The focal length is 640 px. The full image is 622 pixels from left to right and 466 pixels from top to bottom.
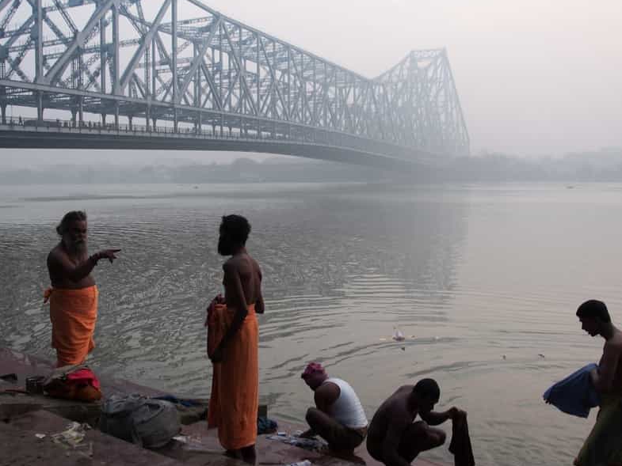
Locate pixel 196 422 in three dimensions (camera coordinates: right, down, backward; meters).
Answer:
(-0.75, 1.24, -4.19)

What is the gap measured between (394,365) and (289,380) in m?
1.19

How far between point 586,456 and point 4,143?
30.2m

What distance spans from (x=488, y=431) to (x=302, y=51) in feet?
235

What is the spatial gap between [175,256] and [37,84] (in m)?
21.0

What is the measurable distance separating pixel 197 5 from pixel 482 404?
172 feet

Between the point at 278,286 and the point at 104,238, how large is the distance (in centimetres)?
980

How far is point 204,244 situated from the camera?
16861mm

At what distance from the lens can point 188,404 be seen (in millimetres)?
4360

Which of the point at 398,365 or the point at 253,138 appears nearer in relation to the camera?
the point at 398,365

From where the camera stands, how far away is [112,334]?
7526 mm

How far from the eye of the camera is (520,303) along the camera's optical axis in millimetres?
9684

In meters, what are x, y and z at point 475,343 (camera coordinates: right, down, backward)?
(1.88, 1.27, -7.35)

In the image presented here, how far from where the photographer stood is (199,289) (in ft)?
34.3

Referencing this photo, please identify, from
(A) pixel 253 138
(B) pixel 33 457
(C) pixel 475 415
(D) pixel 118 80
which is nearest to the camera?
(B) pixel 33 457

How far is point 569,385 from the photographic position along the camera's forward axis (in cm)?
357

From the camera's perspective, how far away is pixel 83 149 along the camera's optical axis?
3477 centimetres

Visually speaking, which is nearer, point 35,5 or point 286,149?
point 35,5

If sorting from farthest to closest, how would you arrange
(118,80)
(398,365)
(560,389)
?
(118,80)
(398,365)
(560,389)

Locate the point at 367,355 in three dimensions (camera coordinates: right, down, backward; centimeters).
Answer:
(60, 130, -680)

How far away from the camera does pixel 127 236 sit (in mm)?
19418

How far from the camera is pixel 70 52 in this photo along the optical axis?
116ft

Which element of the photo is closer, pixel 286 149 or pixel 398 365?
pixel 398 365
